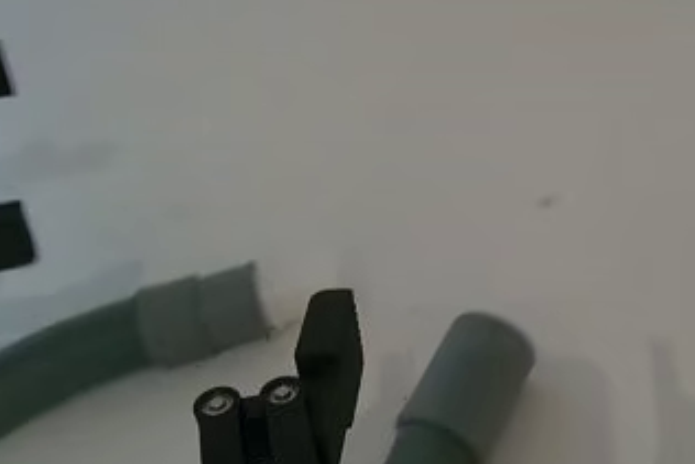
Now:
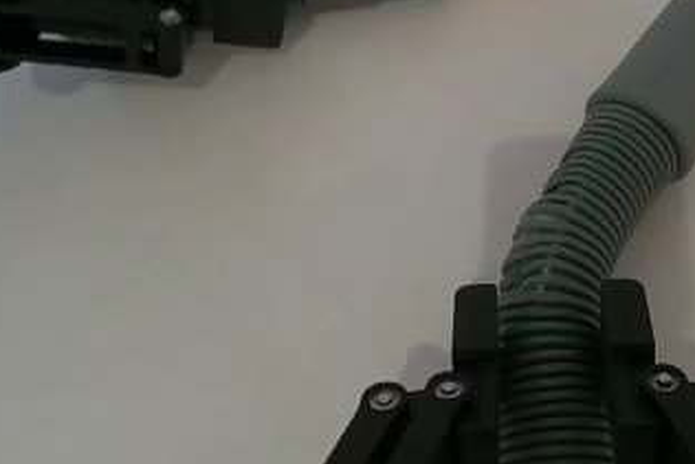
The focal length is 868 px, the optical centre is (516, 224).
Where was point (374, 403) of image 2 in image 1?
on the gripper
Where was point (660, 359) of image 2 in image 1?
out of view
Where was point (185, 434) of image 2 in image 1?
out of view
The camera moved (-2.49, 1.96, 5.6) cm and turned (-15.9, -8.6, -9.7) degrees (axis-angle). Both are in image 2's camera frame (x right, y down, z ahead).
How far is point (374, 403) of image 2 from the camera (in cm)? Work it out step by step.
Match in image 1: it moves with the camera, so can't triangulate
Depth: about 14.7 cm
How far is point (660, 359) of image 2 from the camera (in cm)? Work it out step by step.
Match in image 1: out of view, so can't triangulate
Depth: about 17.1 cm
